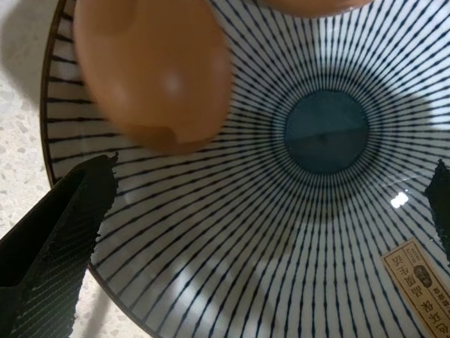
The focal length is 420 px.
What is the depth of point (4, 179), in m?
0.165
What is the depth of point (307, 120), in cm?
15.3
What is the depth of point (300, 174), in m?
0.157
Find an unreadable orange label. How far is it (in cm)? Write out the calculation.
Location: (408, 267)
Opposite edges: (414, 308), (444, 289)
Apparent size = sqrt((444 - 414)^2 + (308 - 289)^2) = 36 px
True size ≈ 1.3 cm
Depth = focal length * true size / apparent size = 420 * 1.3 / 36 = 15.2 cm
